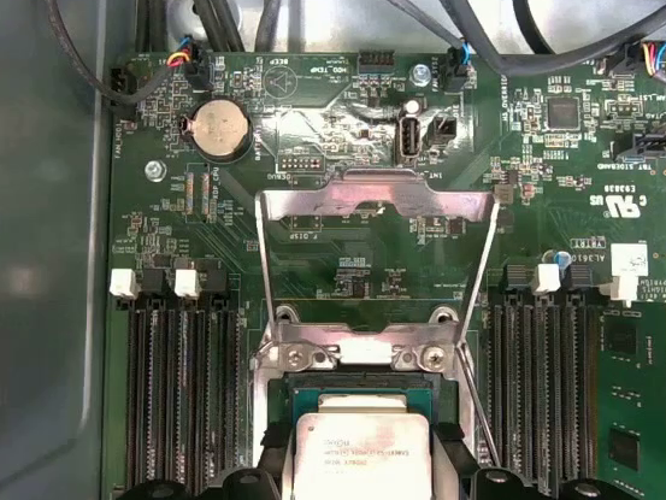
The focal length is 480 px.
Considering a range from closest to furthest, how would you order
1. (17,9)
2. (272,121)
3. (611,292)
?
(17,9)
(611,292)
(272,121)

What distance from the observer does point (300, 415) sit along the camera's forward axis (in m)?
0.156

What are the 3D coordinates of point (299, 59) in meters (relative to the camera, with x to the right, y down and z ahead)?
(-0.012, -0.069, 0.174)

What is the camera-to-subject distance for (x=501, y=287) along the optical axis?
0.154 m

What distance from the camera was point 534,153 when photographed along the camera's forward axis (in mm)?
171

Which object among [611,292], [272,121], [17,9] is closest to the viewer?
[17,9]

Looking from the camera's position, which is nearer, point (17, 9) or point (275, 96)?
point (17, 9)

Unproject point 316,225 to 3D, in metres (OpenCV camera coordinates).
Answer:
(-0.006, -0.008, 0.169)

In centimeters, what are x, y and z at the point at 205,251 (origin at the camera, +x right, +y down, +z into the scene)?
(-4.5, 0.0, 16.8)

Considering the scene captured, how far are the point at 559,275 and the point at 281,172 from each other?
10.0 cm

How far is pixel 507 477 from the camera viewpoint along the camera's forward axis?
4.28 inches

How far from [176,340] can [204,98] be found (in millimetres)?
87

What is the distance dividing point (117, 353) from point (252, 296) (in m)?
0.050

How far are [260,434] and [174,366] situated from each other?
0.037 meters

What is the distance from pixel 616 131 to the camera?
172 millimetres

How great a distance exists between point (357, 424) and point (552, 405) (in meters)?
0.068

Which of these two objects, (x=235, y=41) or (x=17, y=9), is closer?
(x=17, y=9)

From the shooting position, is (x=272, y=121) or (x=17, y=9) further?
(x=272, y=121)

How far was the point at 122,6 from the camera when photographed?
179 millimetres

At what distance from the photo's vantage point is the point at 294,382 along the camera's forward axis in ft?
0.516

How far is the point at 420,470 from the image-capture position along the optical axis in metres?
0.149

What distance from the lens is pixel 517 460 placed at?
16.0cm
